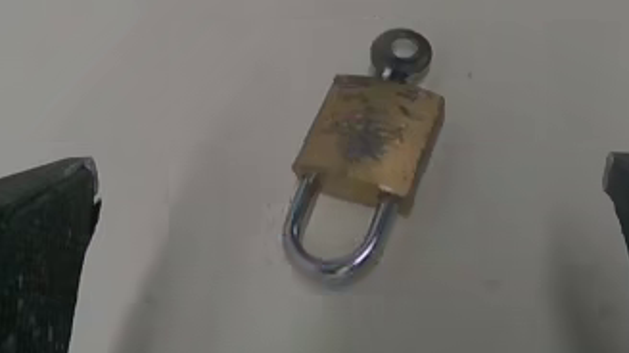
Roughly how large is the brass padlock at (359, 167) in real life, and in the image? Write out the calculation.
Physical size: about 5.4 cm
Edges: (314, 277), (416, 32)
Apparent size = sqrt((416 - 314)^2 + (277 - 32)^2) = 265 px
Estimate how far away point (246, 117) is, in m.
0.162
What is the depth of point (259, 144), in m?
0.158
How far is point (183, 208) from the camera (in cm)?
15.4
